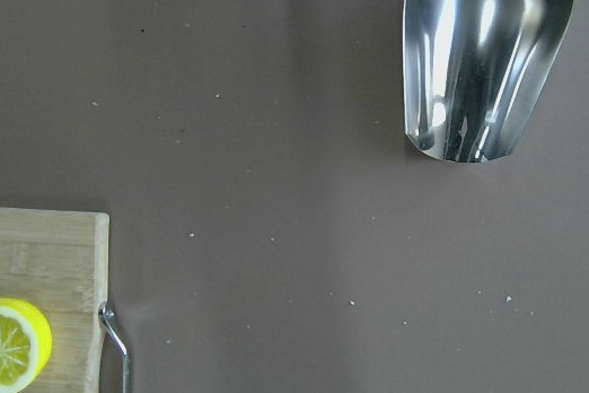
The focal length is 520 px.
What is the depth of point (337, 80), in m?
0.348
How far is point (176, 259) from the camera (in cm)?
35.7
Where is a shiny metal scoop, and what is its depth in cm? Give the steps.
Position in the image: (488, 40)
Edges: (403, 27), (566, 27)
Span in pixels = 566 - 403 = 163 px
Physical span ~ 9.5 cm
Depth = focal length * physical span / span in pixels = 520 * 9.5 / 163 = 30.3 cm
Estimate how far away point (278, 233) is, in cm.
35.2
